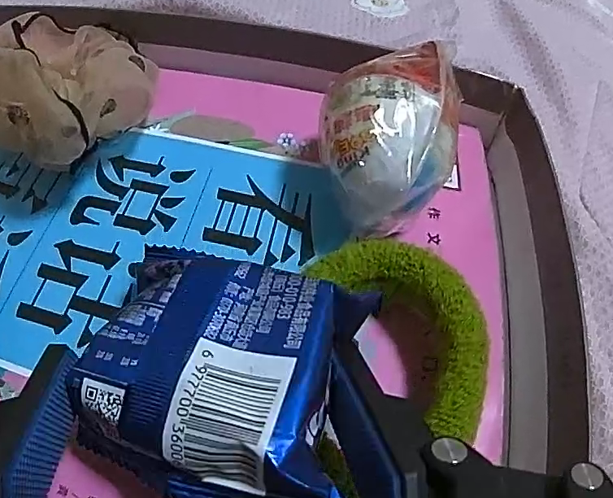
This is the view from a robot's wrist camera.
What's the camera's distance to the spot at (576, 321), in centimeters?
Answer:
14.5
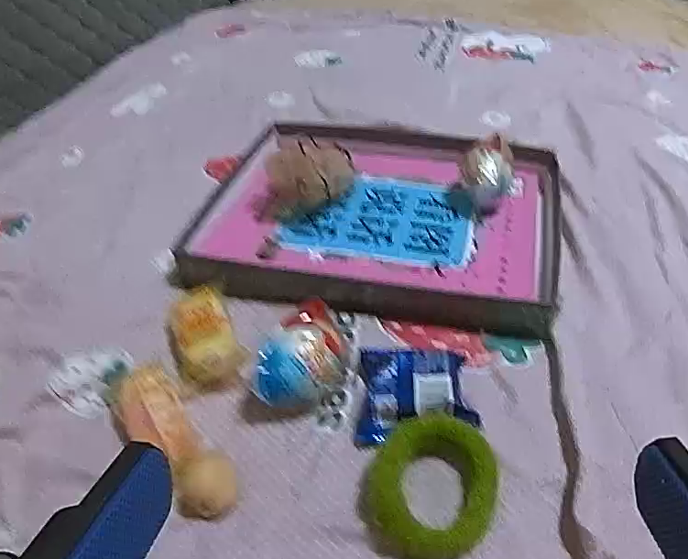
What's the camera's distance to the spot at (509, 399), in centimeters?
Answer:
34.7
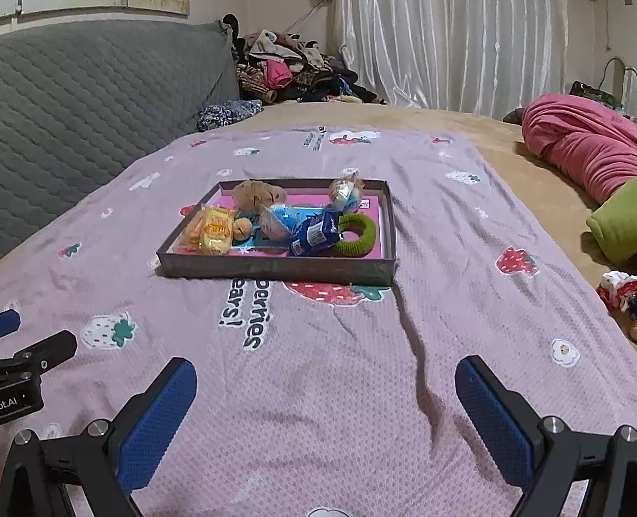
What's the camera's distance to the spot at (322, 40), in centimeters?
Answer:
222.5
